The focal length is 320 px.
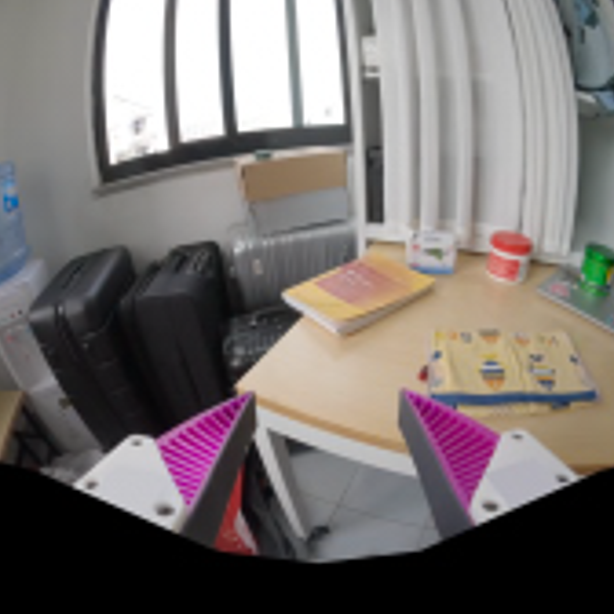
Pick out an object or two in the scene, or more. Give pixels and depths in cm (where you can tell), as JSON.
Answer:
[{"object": "water bottle", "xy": [5, 224]}, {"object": "folded towel", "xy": [513, 367], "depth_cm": 36.9}, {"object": "red cup", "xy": [513, 254], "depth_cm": 54.0}, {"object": "window", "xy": [228, 42]}, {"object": "round wooden table", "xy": [367, 389], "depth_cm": 39.0}, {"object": "green cup", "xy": [597, 264]}]

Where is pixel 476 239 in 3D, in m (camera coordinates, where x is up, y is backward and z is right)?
(0.155, -0.680, 0.408)

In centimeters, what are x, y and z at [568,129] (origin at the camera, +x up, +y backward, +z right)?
(36.2, -42.1, 56.4)

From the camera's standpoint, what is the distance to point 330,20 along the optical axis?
3.281 ft

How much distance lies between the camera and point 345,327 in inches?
18.81

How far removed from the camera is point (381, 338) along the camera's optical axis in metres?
0.478

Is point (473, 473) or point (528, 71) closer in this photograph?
point (473, 473)

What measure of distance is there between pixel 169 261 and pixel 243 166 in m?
0.390

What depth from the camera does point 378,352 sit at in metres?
0.448

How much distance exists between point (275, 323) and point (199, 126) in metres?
0.864

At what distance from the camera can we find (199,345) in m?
0.859

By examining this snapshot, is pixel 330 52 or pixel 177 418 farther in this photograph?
pixel 330 52

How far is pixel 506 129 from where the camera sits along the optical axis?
52.1 centimetres

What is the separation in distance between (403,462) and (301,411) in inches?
5.36

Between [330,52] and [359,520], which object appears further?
[330,52]

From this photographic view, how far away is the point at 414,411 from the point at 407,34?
739mm

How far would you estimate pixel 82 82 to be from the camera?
74.4cm

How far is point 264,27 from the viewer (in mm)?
957
